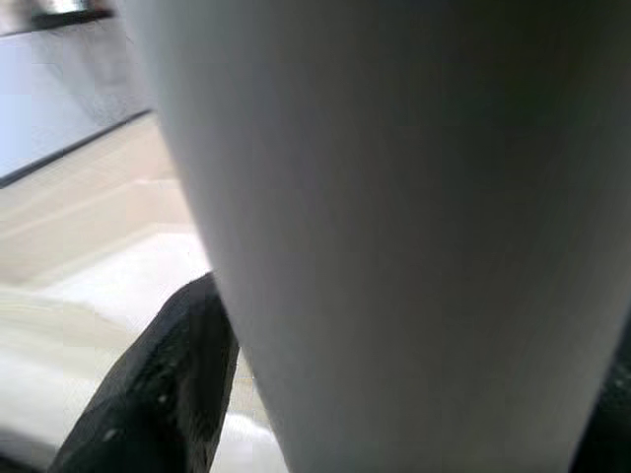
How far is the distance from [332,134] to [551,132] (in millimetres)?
22

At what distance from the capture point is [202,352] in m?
0.068

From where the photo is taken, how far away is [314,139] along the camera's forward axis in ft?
0.139

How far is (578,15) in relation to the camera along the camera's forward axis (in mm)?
37

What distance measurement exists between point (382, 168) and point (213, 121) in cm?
2.0

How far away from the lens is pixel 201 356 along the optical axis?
68mm

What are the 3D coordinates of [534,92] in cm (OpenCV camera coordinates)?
(2.1, -1.3, 3.8)

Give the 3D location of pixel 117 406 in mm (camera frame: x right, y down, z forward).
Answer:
(-29, 26, 59)

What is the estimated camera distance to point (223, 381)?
72 mm

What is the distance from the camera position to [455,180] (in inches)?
1.65

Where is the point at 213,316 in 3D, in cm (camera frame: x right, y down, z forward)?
(-1.8, 1.5, 7.2)

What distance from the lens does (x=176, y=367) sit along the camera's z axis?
0.063 metres

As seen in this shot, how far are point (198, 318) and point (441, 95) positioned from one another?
54 millimetres

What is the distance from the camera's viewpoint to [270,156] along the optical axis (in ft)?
0.147

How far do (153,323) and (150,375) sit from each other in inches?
0.42

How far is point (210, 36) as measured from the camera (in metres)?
0.042
